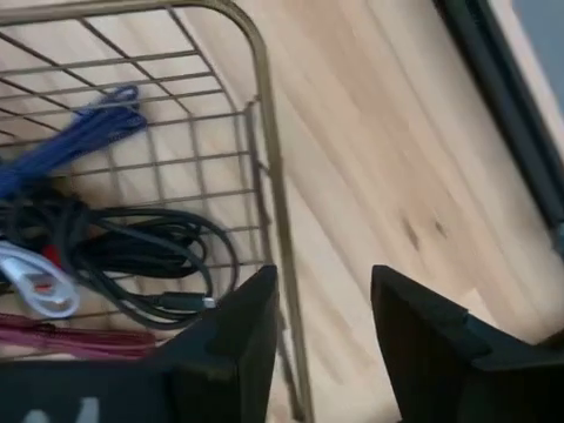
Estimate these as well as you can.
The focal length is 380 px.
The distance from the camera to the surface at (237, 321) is 3 in.
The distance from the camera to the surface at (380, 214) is 10 in.
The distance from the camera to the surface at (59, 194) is 10 in.
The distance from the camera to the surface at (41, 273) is 9 in.
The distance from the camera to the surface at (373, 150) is 10 in.
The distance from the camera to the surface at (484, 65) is 9 in.
